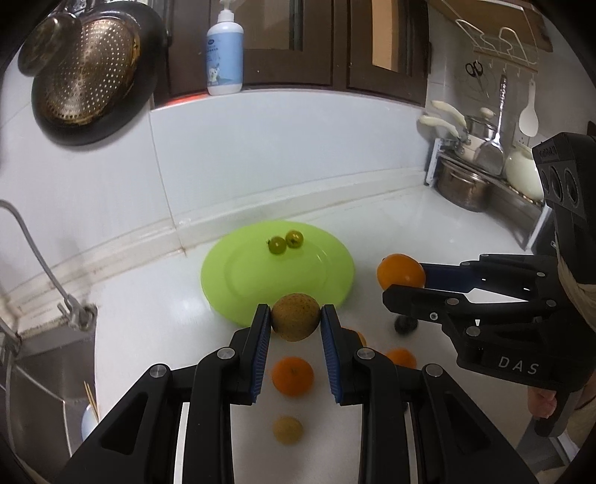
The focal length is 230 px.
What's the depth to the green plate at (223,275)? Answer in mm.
311
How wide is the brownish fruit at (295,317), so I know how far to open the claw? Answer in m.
0.024
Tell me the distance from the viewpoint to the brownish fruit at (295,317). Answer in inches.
4.1
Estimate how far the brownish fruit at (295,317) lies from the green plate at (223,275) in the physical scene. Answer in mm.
230
